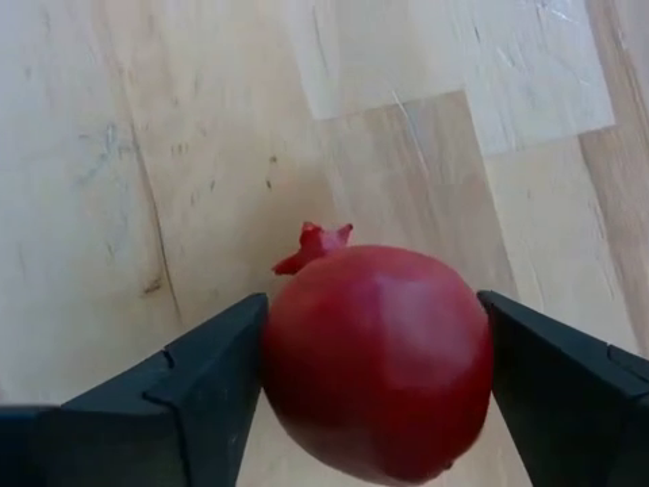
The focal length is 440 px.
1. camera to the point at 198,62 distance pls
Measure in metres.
0.113
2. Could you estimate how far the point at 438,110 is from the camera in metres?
0.119
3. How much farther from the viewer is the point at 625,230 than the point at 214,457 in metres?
0.051
